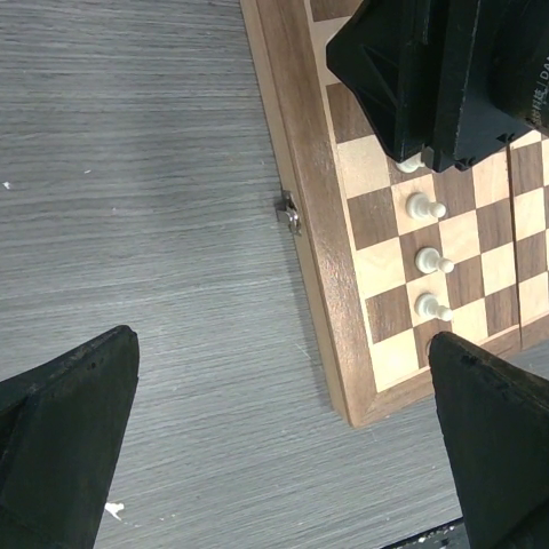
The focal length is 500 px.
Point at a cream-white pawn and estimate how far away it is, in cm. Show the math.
Position in the image: (430, 262)
Endpoints: (415, 260), (452, 260)
Apparent size = 452 - 415 = 37 px
Real size ≈ 2.2 cm
Depth = focal length * real size / apparent size = 500 * 2.2 / 37 = 29.7 cm
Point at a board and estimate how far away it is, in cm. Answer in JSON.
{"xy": [517, 294], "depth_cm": 34.5}
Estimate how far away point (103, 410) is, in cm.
12.1
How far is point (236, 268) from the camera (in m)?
0.286
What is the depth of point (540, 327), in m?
0.362
